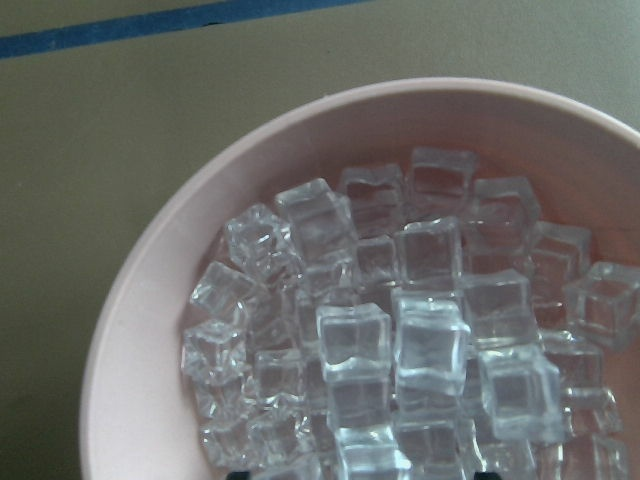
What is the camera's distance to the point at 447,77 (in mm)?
220

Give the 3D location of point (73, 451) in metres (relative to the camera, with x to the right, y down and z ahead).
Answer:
(-0.125, 0.107, 0.232)

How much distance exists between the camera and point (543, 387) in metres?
0.16

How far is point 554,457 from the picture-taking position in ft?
0.59

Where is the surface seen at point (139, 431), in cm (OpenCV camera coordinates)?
(-6.0, 6.3, 15.2)

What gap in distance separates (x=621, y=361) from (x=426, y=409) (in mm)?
77

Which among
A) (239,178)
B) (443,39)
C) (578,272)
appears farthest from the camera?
(443,39)

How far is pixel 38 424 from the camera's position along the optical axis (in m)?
0.23

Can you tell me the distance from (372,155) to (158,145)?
0.11 metres

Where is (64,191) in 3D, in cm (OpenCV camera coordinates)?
(-12.5, -2.3, 22.5)

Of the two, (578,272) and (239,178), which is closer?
(239,178)

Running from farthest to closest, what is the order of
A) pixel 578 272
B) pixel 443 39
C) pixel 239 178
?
pixel 443 39, pixel 578 272, pixel 239 178

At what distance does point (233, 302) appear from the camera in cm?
17.5

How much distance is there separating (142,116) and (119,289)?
12.4cm

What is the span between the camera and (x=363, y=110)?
0.430 ft

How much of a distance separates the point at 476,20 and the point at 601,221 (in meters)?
0.12

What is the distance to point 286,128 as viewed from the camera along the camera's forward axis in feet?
0.41

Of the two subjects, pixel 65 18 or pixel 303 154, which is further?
pixel 65 18

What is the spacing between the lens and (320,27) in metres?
0.22

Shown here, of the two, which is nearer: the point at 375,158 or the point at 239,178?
the point at 239,178

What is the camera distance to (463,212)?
0.568ft

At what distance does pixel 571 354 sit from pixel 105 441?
16.0cm

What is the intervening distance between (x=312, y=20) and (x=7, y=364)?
0.23 metres
